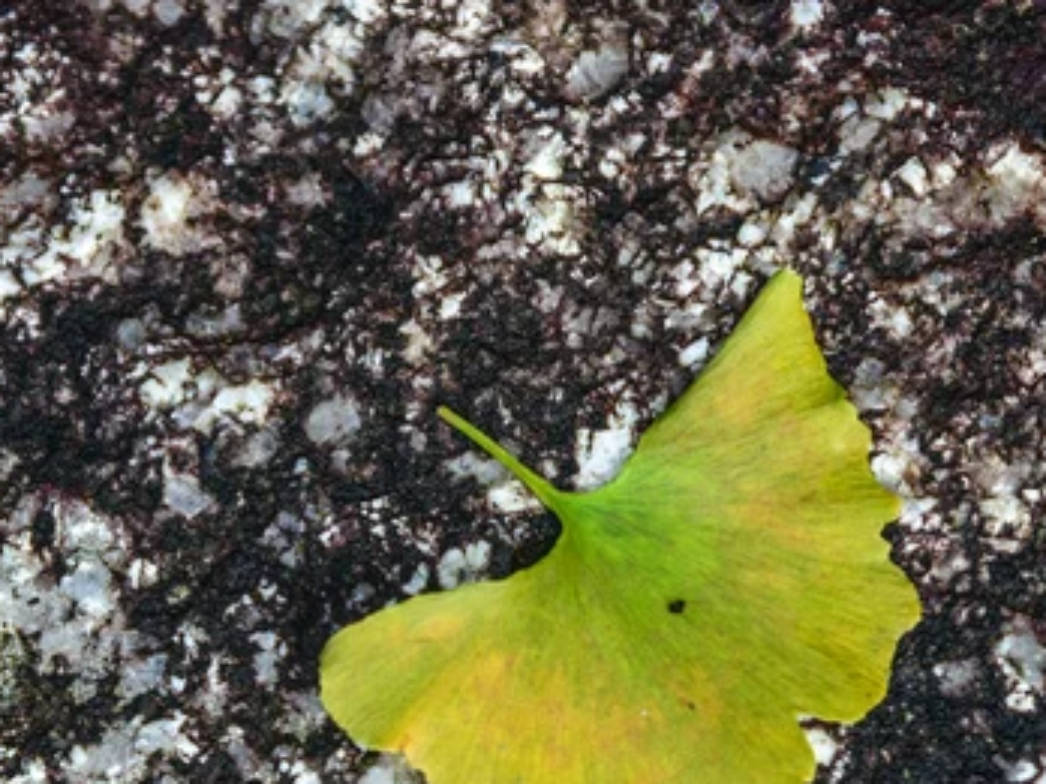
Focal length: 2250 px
- From end to end, how long is the leaf stem? Tell me briefly.
- I'd say 14 mm.
- Q: distance between the green part of leaf located at (659, 620) and the leaf stem located at (506, 461)? Tell me briefly.
- They're about 21 mm apart.
